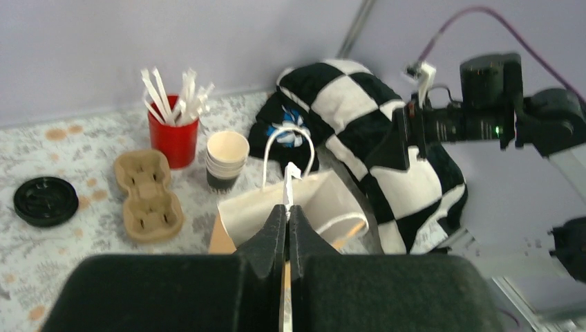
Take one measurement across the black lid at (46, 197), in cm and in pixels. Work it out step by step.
Physical size ≈ 9.5 cm
Opposite edges: (46, 177), (46, 227)
Size in pixels = 227 - 177 = 50 px
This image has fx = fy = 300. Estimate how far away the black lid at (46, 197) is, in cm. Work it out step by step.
Depth = focal length · physical size / size in pixels = 300 · 9.5 / 50 = 57.0 cm
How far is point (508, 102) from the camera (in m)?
0.388
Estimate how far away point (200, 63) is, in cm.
83.5
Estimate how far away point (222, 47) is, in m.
0.830
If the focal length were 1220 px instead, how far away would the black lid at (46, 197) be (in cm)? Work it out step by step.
Depth = focal length · physical size / size in pixels = 1220 · 9.5 / 50 = 231.8 cm
